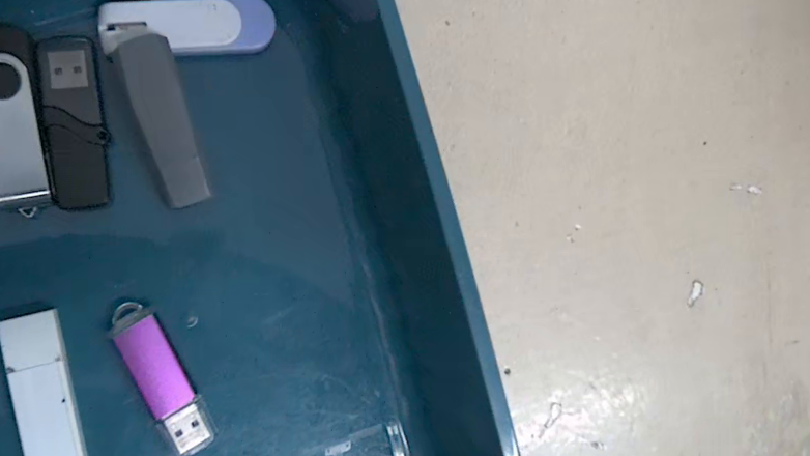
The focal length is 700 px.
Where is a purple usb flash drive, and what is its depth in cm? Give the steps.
Location: (144, 346)
Opposite edges: (121, 304), (197, 449)
Size in pixels = √((197 - 121)² + (449 - 304)²) = 164 px
Real size ≈ 5.4 cm
Depth = focal length · real size / size in pixels = 700 · 5.4 / 164 = 23.0 cm
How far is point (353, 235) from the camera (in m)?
0.258
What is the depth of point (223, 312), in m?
0.248
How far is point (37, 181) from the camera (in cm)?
22.7
